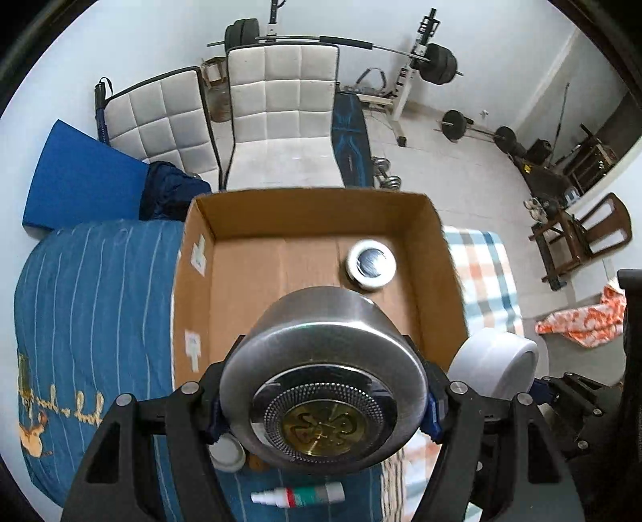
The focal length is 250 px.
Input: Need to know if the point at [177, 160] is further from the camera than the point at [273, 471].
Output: yes
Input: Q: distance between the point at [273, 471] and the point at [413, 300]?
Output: 0.340 metres
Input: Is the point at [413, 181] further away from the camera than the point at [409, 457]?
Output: yes
